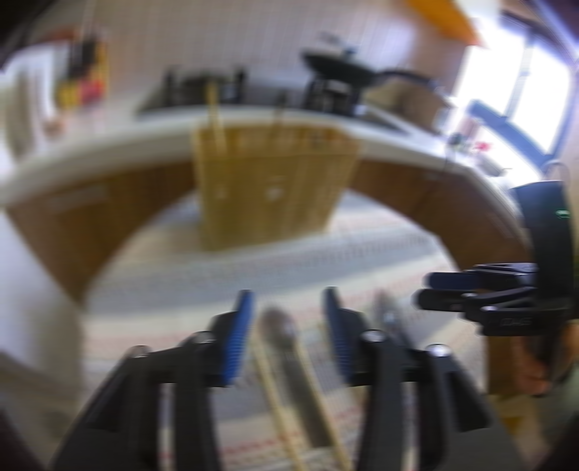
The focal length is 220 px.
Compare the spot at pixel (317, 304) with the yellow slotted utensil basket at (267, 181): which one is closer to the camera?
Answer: Weighing the spot at pixel (317, 304) against the yellow slotted utensil basket at (267, 181) for camera distance, the nearer is the yellow slotted utensil basket at (267, 181).
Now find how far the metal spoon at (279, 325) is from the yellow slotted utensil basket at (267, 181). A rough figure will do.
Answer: The distance of the yellow slotted utensil basket at (267, 181) from the metal spoon at (279, 325) is about 151 millimeters.
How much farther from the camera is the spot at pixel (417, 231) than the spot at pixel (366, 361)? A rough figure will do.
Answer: The depth of the spot at pixel (417, 231) exceeds that of the spot at pixel (366, 361) by 329 millimeters.
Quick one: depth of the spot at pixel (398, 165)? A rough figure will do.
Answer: Looking through the camera, the spot at pixel (398, 165) is about 537 millimeters away.
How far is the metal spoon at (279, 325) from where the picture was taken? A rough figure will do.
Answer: The image puts the metal spoon at (279, 325) at a depth of 227 millimeters.
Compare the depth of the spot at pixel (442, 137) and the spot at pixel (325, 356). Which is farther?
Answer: From the camera's viewpoint, the farther of the spot at pixel (442, 137) and the spot at pixel (325, 356) is the spot at pixel (442, 137).
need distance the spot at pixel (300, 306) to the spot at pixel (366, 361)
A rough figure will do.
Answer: In the real scene, the spot at pixel (300, 306) and the spot at pixel (366, 361) are separated by 187 millimeters, point to point.
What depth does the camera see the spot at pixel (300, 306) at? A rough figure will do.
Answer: The spot at pixel (300, 306) is at a depth of 254 millimeters.
